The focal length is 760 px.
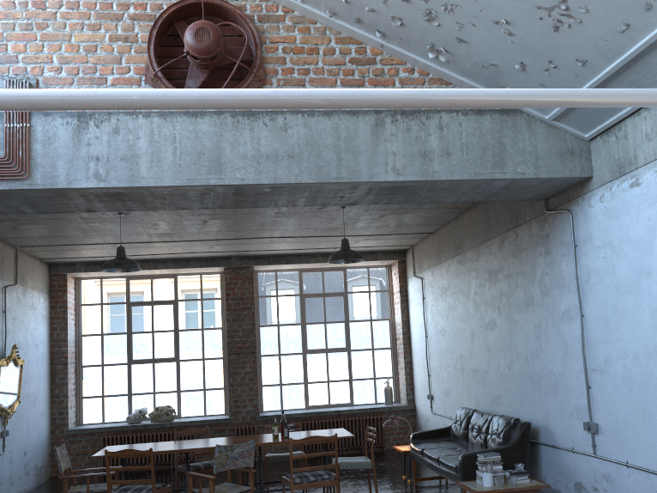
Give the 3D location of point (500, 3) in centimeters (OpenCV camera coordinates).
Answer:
(129, -182, 566)

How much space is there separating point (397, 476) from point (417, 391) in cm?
324

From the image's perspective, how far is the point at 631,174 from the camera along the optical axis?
6.40m

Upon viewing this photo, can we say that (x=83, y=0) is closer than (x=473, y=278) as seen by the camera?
Yes

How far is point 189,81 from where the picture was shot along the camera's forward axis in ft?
23.0

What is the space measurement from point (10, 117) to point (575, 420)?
6.05 metres

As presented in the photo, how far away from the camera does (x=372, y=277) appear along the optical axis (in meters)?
16.0

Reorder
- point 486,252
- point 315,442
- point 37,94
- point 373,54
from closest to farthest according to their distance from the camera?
1. point 37,94
2. point 373,54
3. point 315,442
4. point 486,252

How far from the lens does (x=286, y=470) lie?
13.0 meters

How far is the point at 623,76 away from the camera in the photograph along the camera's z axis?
589 centimetres

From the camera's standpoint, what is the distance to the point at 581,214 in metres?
7.36

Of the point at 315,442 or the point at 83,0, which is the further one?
the point at 315,442

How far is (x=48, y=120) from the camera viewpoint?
660 centimetres

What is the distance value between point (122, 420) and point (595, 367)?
1050 cm

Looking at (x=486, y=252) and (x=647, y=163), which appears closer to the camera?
(x=647, y=163)

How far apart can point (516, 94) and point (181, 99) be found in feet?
5.24

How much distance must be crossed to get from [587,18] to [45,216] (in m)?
7.38

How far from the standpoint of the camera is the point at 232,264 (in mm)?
14857

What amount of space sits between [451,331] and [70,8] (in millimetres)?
7602

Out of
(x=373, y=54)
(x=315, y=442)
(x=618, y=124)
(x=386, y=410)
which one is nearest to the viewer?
(x=618, y=124)

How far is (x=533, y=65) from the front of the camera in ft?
20.7

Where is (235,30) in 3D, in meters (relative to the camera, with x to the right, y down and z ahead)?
(-0.88, -2.05, 7.28)

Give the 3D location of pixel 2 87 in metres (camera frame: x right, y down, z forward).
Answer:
(-2.79, -1.36, 6.67)
